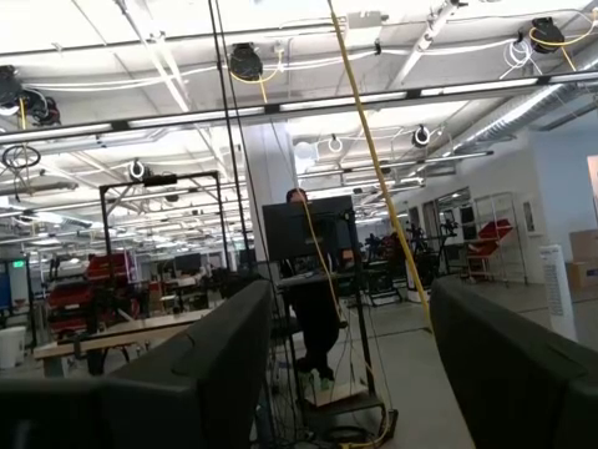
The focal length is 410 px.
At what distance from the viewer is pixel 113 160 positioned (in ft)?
15.869

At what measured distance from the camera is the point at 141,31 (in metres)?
2.910

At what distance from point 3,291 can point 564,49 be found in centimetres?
701.8

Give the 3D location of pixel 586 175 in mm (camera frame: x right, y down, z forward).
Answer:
(3733, -639, 5080)

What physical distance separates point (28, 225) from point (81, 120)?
1.995 meters

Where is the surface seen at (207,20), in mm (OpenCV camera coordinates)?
(-684, -1527, 3031)

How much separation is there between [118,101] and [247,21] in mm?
1473

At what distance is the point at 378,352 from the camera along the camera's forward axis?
3.962 metres

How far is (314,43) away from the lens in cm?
383.1

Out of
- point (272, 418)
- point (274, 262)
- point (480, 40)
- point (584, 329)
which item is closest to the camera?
point (272, 418)

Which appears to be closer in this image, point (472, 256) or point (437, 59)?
point (437, 59)

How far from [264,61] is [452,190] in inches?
132.17

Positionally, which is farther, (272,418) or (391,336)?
(391,336)

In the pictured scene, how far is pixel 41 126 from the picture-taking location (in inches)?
146.69

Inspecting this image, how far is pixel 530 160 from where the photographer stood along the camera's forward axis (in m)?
5.336

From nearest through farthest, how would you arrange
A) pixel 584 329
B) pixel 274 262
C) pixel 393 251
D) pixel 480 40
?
1. pixel 274 262
2. pixel 584 329
3. pixel 480 40
4. pixel 393 251

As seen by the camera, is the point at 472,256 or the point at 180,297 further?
the point at 472,256

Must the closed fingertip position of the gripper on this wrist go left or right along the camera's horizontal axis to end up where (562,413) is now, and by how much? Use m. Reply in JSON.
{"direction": "right", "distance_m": 0.025}

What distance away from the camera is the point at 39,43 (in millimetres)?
3073

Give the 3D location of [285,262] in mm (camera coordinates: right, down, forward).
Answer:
(-86, 257, 2722)

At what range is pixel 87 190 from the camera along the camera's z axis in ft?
16.947

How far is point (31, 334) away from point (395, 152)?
519.2 centimetres

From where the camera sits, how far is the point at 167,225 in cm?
414.9

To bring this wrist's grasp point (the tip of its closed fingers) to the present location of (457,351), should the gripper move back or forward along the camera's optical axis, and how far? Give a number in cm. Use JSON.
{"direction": "back", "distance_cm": 2.1}

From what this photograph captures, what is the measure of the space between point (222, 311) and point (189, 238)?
4.244m

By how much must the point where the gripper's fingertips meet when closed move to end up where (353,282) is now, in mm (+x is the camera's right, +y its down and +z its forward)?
(330, 346, 2420)

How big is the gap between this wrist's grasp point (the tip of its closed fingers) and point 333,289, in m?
2.422
